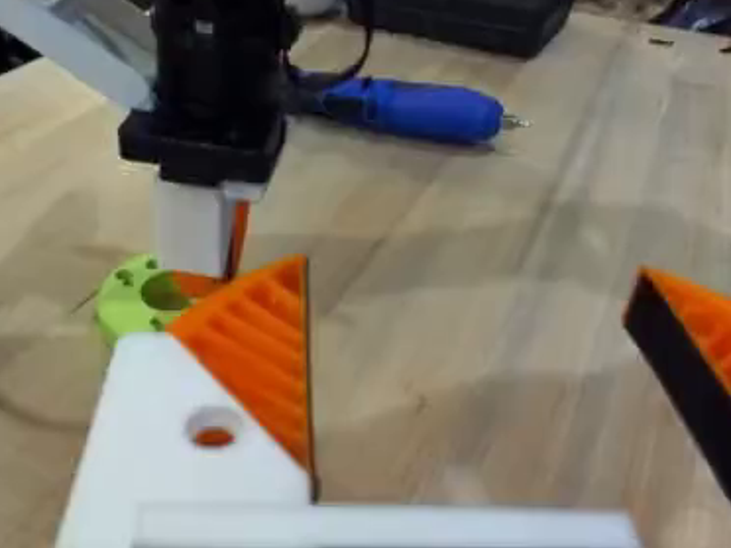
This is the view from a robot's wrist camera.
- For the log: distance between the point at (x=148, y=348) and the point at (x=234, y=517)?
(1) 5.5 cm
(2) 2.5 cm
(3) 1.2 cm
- 1
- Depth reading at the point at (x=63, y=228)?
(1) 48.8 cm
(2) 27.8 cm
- 1
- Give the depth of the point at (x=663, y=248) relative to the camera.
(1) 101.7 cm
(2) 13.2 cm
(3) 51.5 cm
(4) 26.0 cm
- 3
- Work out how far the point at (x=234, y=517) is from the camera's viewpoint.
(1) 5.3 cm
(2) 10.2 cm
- 2
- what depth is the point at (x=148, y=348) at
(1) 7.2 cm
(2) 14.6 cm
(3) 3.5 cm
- 2
